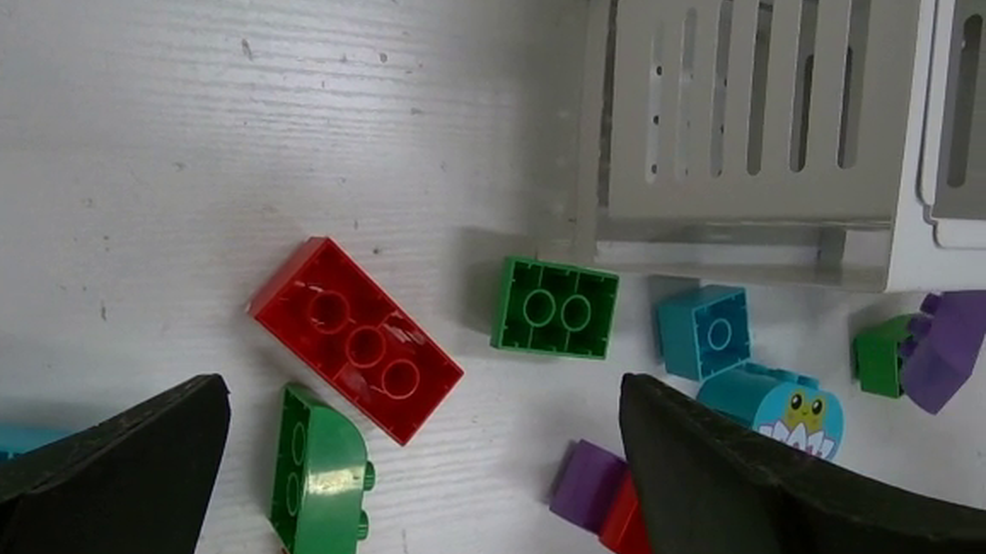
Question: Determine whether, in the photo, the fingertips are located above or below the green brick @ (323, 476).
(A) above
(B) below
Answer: A

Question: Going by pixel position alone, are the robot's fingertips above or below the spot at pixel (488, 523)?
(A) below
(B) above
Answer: B

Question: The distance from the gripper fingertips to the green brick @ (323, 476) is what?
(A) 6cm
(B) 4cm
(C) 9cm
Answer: A

